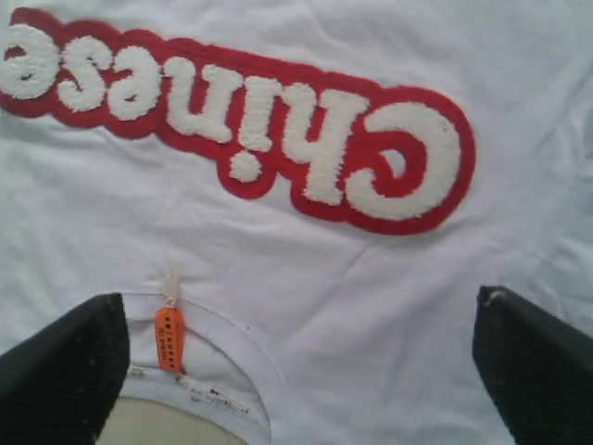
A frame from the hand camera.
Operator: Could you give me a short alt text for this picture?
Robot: A white shirt with a fuzzy red and white patch reading "Chinese" appears upside down between two dark gripper fingers.
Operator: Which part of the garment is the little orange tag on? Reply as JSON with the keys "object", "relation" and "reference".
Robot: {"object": "orange tag", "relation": "on", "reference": "collar"}
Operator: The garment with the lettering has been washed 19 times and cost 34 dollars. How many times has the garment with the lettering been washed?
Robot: 19 times
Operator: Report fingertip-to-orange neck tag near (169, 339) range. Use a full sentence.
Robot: From the end effector fingertips to the orange neck tag near (169, 339) it is 204 mm.
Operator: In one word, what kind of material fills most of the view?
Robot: Fabric
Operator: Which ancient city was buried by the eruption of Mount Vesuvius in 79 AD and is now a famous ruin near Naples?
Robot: Pompeii
